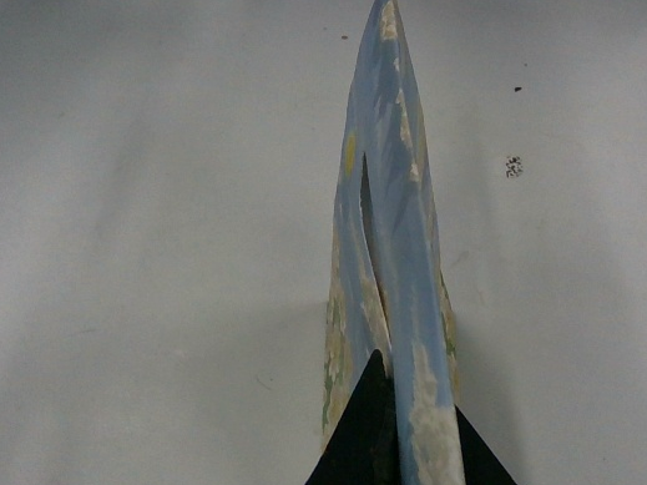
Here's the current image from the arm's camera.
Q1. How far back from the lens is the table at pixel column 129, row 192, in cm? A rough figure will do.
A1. ~27 cm

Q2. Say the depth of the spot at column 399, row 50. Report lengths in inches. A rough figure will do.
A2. ~4 in

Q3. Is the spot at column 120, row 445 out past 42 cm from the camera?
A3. No

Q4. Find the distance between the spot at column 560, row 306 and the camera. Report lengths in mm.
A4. ~225 mm

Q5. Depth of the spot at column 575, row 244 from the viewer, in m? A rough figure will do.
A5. ~0.25 m

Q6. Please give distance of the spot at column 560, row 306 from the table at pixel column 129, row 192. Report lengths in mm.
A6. ~223 mm

